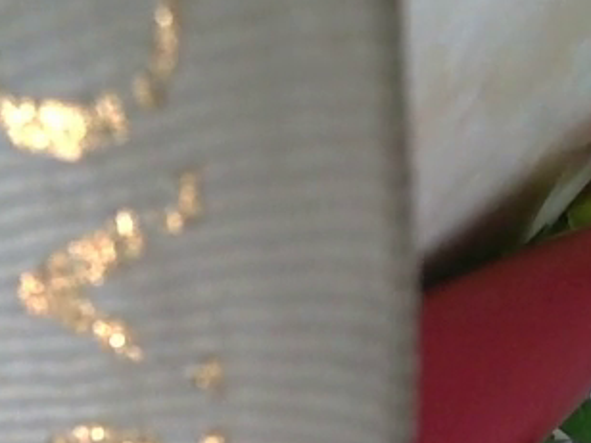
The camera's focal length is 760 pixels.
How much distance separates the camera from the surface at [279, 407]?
5.7 centimeters

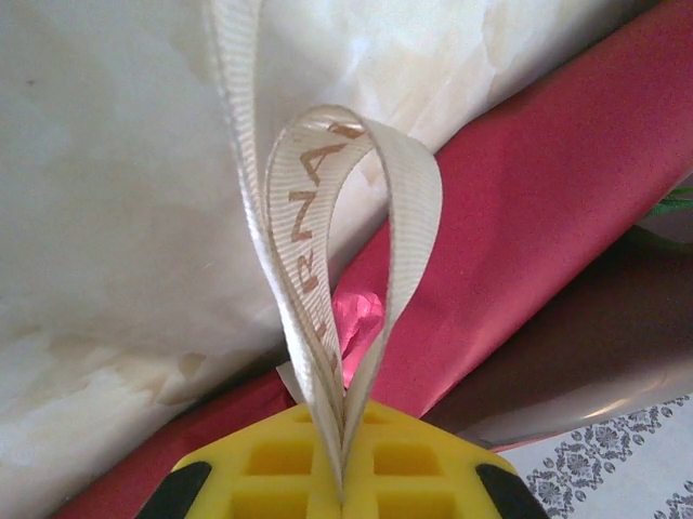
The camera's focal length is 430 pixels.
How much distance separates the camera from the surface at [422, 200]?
7.3 centimeters

